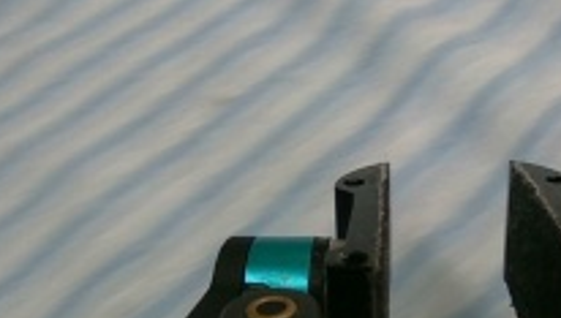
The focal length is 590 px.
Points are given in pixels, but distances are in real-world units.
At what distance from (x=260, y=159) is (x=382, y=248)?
0.291 feet

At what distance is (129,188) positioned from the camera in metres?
0.171

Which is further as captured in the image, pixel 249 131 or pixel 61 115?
pixel 61 115

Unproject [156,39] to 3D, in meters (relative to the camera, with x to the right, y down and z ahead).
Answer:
(-0.040, -0.040, 0.210)

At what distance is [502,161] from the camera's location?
0.145 metres

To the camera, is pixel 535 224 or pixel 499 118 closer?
pixel 535 224

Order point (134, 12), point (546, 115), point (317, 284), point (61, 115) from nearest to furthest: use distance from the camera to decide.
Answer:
point (317, 284) → point (546, 115) → point (61, 115) → point (134, 12)

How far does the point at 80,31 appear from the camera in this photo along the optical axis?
222 millimetres

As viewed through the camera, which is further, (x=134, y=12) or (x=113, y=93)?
(x=134, y=12)

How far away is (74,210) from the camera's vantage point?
17.2cm

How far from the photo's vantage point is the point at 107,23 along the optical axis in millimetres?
222

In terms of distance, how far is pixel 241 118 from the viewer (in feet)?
0.582

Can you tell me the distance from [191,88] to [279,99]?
0.029m

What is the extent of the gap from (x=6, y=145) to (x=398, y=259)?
0.126 m

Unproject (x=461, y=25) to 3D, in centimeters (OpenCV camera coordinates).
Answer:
(5.6, -4.2, 17.9)

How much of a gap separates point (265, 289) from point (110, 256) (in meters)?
0.096

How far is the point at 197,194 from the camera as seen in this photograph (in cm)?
16.4

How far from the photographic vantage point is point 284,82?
0.598ft

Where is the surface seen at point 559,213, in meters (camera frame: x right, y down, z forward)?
(0.039, 0.008, 0.078)

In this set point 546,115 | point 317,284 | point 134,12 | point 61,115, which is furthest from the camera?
point 134,12

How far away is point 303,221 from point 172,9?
105 millimetres

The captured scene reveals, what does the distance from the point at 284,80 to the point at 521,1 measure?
0.079 metres

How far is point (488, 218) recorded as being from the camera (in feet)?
0.449
